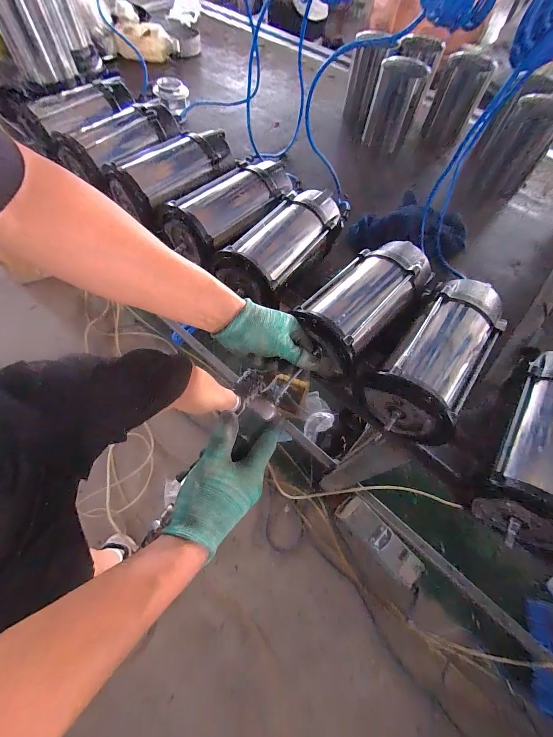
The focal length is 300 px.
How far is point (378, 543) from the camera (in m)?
1.012
